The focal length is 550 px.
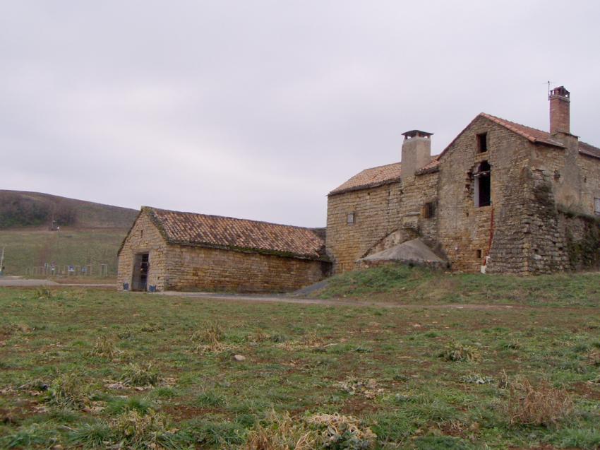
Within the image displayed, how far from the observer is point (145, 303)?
51.6 feet

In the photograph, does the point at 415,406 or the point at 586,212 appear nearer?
the point at 415,406

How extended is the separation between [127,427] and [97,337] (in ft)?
16.4

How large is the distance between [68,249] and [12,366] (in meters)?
62.3

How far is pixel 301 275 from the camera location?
2933 centimetres

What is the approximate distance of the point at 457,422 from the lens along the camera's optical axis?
4.76 m

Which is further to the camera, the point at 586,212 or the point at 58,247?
the point at 58,247

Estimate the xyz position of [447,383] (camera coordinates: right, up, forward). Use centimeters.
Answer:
(163, -176, 614)

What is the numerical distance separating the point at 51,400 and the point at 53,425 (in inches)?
26.1

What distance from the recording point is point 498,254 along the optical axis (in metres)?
21.1

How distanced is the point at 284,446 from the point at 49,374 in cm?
347

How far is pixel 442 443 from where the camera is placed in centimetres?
428

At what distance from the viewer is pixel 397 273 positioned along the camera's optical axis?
858 inches

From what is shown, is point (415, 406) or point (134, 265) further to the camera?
point (134, 265)

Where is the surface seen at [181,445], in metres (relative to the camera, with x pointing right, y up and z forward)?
(-0.89, -1.65, 4.16)

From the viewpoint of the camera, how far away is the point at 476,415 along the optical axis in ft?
16.2

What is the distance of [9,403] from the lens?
493cm

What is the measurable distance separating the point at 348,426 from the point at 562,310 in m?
11.3

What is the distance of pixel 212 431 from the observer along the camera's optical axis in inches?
174

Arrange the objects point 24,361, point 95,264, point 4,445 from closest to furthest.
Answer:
point 4,445
point 24,361
point 95,264

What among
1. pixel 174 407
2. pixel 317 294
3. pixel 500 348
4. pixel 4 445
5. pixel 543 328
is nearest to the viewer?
pixel 4 445

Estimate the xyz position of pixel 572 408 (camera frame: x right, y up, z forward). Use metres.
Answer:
(2.38, -1.61, 4.85)

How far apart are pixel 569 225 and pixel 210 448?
806 inches
